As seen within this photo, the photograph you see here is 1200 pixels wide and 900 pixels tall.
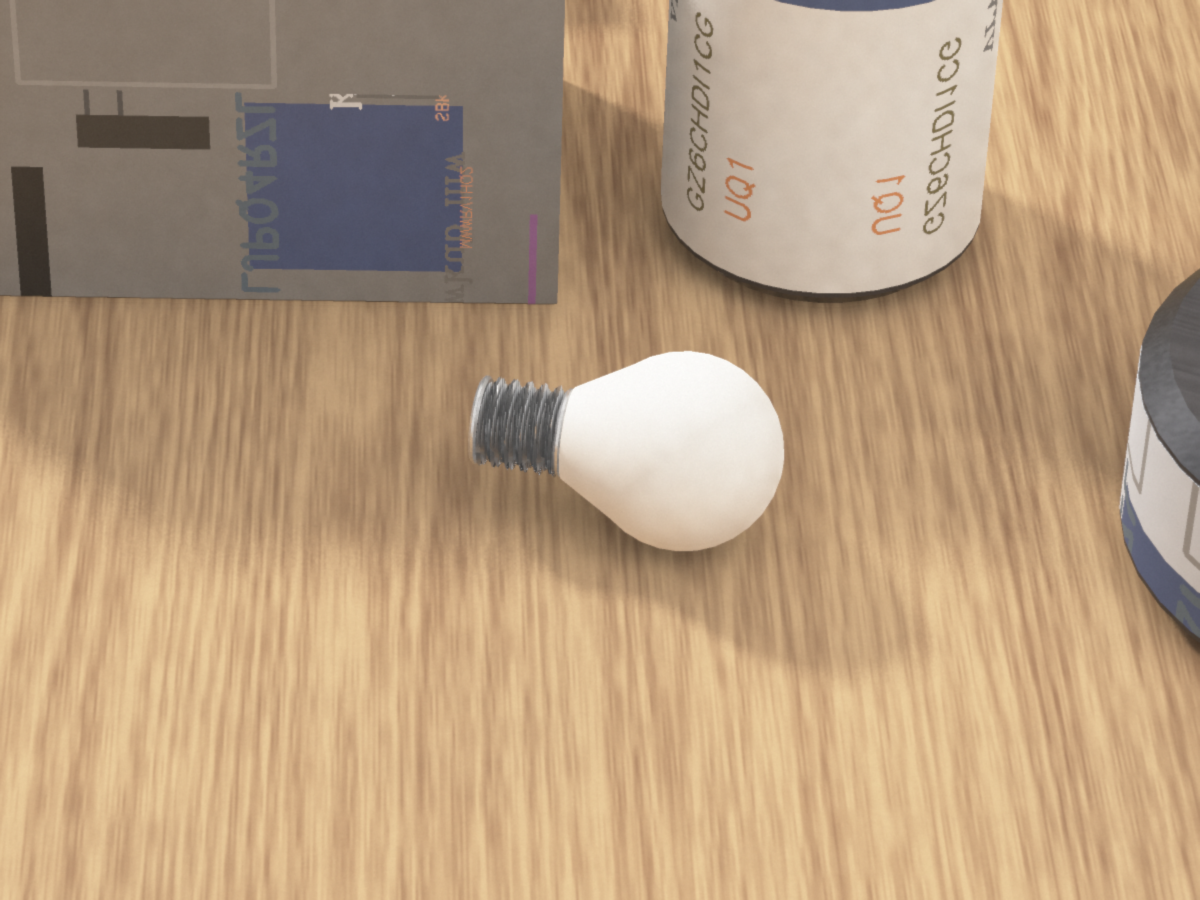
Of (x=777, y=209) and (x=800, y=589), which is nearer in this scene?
(x=800, y=589)

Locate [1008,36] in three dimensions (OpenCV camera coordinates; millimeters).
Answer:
(73, -74, 728)

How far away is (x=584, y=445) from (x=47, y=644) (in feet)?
0.274

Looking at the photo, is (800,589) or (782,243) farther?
(782,243)

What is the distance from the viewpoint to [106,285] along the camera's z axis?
658mm

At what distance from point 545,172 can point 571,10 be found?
9.3 centimetres

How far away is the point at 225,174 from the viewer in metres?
0.644

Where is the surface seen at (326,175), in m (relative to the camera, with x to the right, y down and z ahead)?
(-0.043, -0.043, 0.645)

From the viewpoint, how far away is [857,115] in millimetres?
637

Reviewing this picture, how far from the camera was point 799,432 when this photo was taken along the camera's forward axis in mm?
638

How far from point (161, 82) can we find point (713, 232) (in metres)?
0.093

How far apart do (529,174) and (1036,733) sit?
0.415 ft

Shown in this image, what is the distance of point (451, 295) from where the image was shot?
660mm

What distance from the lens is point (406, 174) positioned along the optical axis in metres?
0.645

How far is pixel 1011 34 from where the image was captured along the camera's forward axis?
729mm

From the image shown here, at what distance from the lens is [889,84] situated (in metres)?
0.634

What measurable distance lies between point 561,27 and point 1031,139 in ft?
0.361

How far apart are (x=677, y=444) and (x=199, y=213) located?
0.099m

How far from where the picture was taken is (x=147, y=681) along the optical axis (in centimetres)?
58.9

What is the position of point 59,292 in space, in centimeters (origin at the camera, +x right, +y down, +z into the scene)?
(-8.7, -2.5, 65.8)
